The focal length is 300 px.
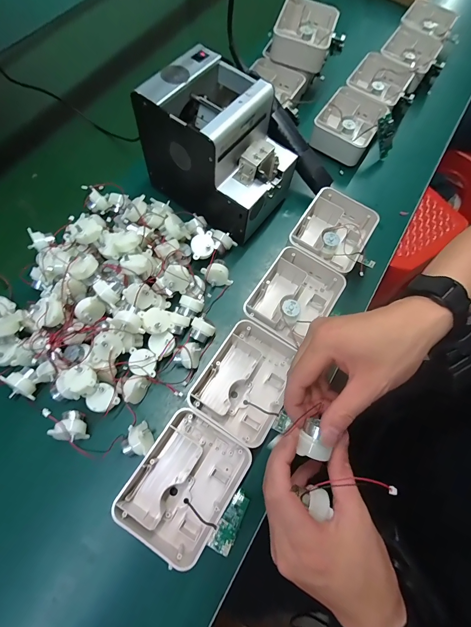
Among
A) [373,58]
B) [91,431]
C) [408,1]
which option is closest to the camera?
[91,431]

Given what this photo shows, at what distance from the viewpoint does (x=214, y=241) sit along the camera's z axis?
42.7 centimetres

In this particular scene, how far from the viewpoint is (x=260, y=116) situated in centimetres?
38.6

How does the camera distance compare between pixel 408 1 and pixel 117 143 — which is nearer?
pixel 117 143

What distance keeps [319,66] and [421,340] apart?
1.853 ft

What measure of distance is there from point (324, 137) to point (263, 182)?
197 millimetres

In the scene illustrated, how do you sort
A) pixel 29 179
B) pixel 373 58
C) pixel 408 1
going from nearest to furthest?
pixel 29 179 → pixel 373 58 → pixel 408 1

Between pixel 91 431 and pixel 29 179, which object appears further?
pixel 29 179

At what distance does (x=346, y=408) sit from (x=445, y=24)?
2.923ft

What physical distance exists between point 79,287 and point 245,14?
888mm

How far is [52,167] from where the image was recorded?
53.1 cm

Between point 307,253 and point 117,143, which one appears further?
point 117,143

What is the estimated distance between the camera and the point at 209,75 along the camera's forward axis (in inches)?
16.00

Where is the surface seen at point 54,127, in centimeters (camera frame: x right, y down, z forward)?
(-31.3, -32.1, 53.0)

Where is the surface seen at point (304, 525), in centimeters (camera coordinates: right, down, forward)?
(4.6, 14.3, 19.2)

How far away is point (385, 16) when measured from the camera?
0.740 meters

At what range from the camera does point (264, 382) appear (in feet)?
1.240

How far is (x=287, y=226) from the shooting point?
1.554 feet

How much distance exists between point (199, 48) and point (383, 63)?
40.9cm

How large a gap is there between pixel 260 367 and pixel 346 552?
21.7 cm

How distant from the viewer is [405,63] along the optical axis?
59.7 centimetres

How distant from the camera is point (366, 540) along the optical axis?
0.207 metres

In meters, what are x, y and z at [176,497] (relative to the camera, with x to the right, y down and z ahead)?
(-0.066, 0.207, 0.322)
